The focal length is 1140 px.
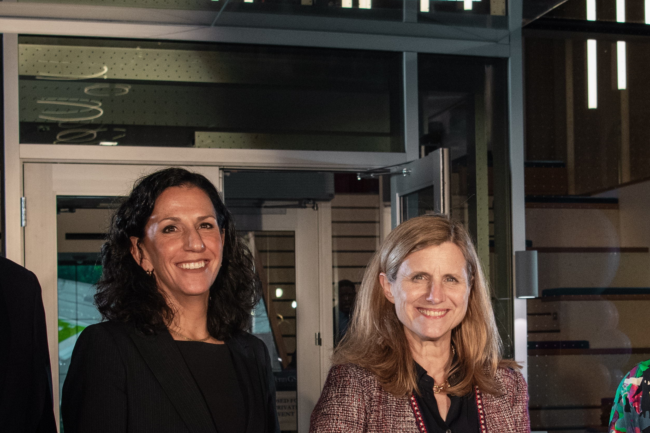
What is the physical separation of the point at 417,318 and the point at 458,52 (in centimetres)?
395

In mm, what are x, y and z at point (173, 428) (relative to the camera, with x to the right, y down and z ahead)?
(-308, 432, 2307)

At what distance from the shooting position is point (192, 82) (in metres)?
5.92

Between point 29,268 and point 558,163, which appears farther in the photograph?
point 558,163

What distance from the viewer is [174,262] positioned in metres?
2.40

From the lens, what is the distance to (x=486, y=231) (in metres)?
6.11

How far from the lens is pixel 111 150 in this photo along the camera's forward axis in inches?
225

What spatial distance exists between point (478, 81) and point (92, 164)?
2078mm

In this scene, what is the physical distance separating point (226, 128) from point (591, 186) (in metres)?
2.04

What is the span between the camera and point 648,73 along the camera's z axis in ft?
21.4

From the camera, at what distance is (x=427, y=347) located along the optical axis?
2467mm

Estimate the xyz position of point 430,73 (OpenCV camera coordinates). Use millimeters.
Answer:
(570, -763, 6160)

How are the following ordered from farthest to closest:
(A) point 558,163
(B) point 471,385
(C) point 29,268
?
1. (A) point 558,163
2. (C) point 29,268
3. (B) point 471,385

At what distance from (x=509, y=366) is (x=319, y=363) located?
3.73m

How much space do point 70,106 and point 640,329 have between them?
3242mm

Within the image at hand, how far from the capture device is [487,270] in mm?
6039

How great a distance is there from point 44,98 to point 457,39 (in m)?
2.13

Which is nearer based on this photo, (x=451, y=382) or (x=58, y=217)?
(x=451, y=382)

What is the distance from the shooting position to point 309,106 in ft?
19.9

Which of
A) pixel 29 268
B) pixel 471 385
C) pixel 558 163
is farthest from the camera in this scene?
pixel 558 163

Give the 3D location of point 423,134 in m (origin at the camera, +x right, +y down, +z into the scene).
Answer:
(0.53, -0.44, 6.11)

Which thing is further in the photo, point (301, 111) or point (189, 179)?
point (301, 111)

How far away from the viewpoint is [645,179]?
645cm
